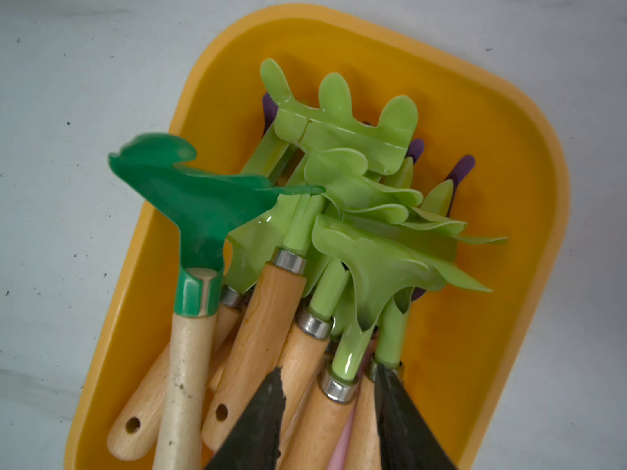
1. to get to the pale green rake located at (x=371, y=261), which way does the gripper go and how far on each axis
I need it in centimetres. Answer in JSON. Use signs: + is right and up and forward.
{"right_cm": 1.7, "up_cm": 2.6, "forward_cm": 3.8}
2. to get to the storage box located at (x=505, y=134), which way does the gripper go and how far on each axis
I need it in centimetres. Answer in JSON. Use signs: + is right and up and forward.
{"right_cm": 7.3, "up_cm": 7.4, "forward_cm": 5.6}
